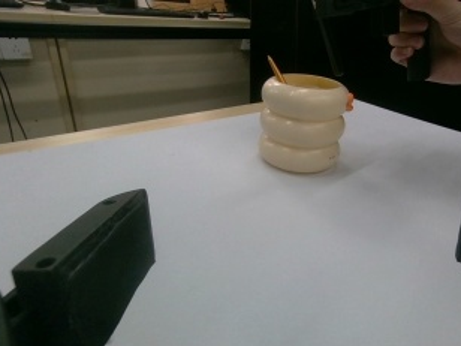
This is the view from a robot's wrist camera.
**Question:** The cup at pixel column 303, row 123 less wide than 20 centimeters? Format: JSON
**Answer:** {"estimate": true}

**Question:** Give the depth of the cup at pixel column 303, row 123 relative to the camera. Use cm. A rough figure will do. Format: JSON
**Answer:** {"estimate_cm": 36}

